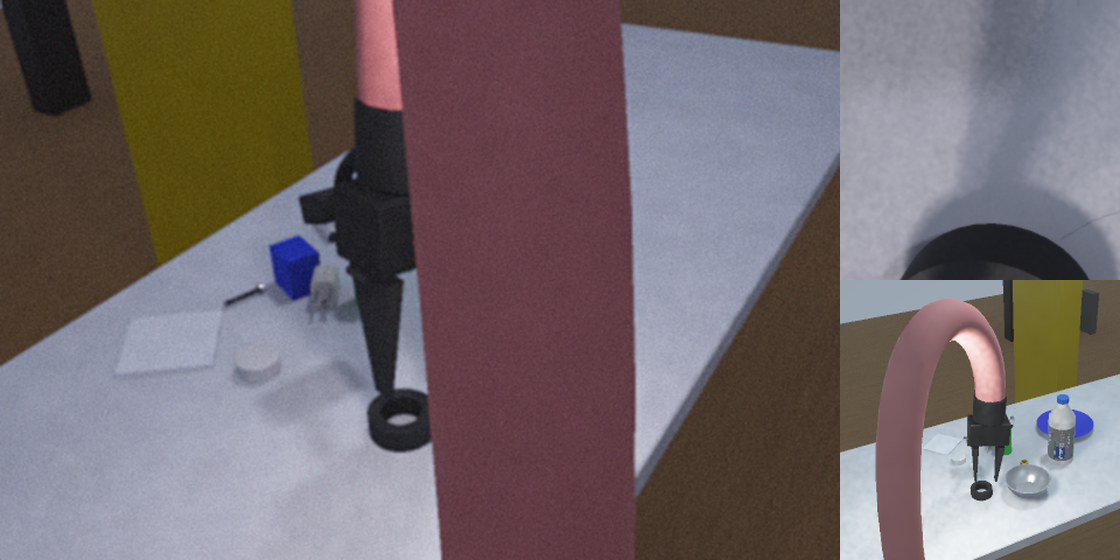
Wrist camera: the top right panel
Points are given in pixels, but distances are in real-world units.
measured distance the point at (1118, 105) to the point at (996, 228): 0.043 m
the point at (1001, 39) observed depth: 0.142 m
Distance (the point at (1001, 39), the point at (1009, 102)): 0.015 m
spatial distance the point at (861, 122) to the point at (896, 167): 0.014 m
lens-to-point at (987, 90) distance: 0.146 m
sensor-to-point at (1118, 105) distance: 0.141 m
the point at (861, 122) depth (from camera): 0.156 m
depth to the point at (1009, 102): 0.146 m
